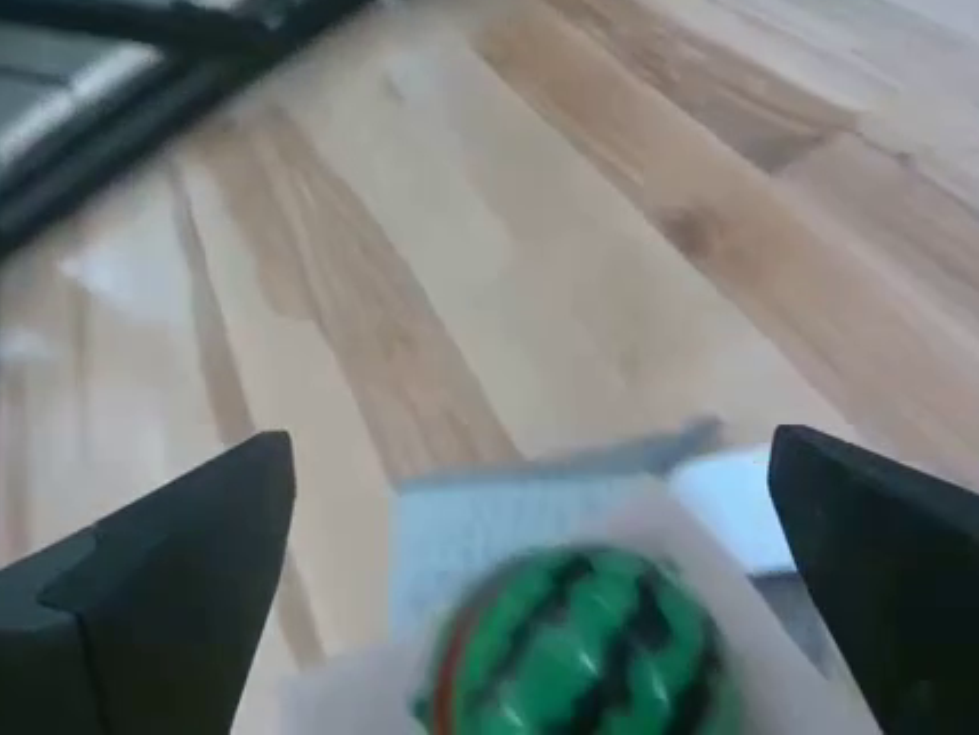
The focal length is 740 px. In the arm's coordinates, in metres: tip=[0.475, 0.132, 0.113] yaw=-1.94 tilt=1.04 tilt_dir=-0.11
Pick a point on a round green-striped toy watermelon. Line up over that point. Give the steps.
Round green-striped toy watermelon: pixel (580, 642)
Spot straight below the gripper: (619, 561)
Offset right in the image ≈ -0.008 m
Offset up in the image ≈ -0.016 m
Image right, in the arm's axes = (cos(yaw), sin(yaw)) = (cos(-1.94), sin(-1.94)) = (-0.361, -0.933)
Image up, in the arm's axes = (-sin(yaw), cos(yaw)) = (0.933, -0.361)
Move = offset right · image right + offset up · image up = -0.008 · (-0.361, -0.933) + (-0.016) · (0.933, -0.361) = (-0.012, 0.013) m
Target = tip + move = (0.475, 0.132) + (-0.012, 0.013) = (0.463, 0.145) m
Length of the move = √((-0.012)² + 0.013²) = 0.018 m
Lined up already (within 0.02 m)? 0.018 < 0.02, so yes
